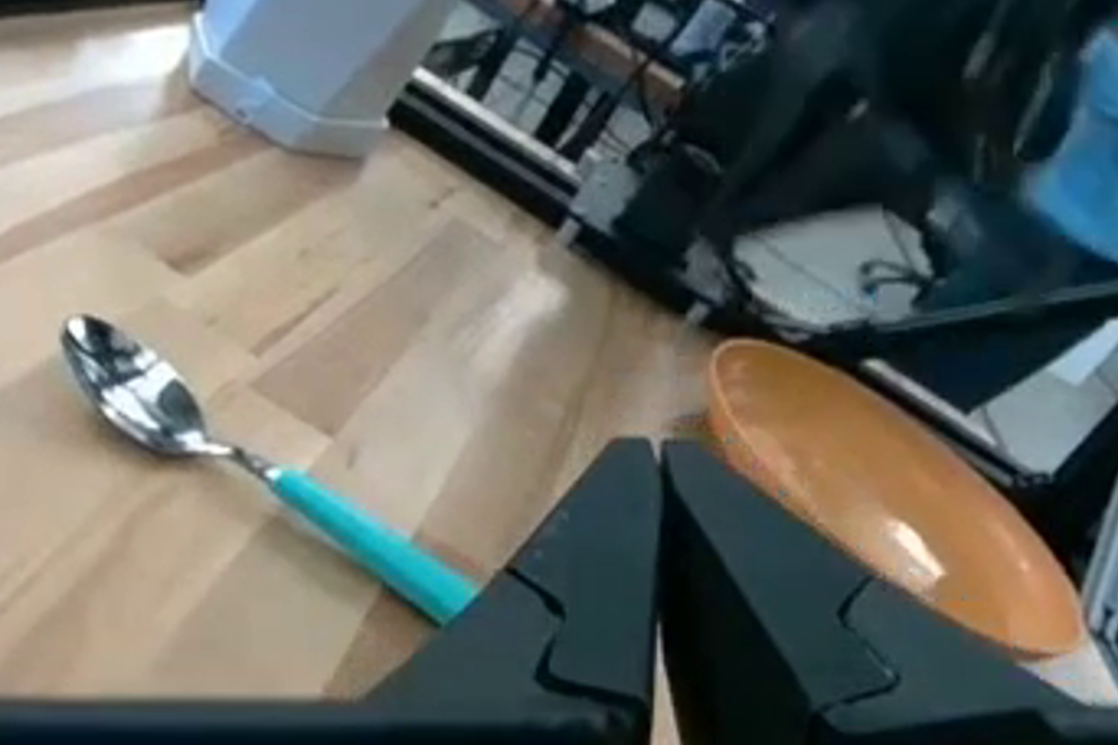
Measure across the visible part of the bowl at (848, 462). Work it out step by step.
Real span ≈ 26.1 cm
Edges: (710, 360), (1081, 632)
Span in the image = √((1081 − 710)² + (632 − 360)²) = 460 px
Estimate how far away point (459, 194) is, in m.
0.73
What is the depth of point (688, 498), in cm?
8.9
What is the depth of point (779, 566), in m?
0.07
